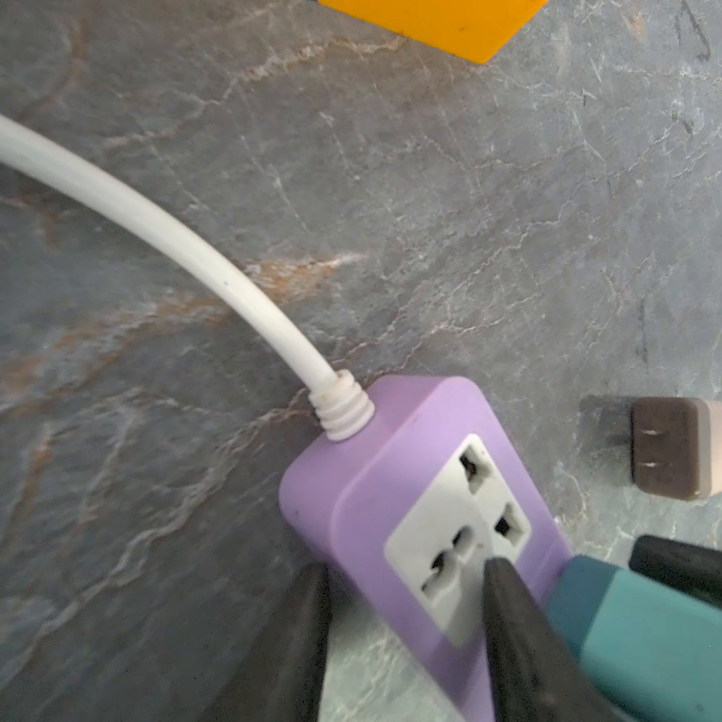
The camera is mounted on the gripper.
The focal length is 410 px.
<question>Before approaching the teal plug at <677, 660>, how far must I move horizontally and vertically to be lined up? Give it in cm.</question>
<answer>5.7 cm to the right and 0.2 cm down.</answer>
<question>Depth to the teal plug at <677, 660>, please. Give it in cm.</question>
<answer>About 8.3 cm.</answer>
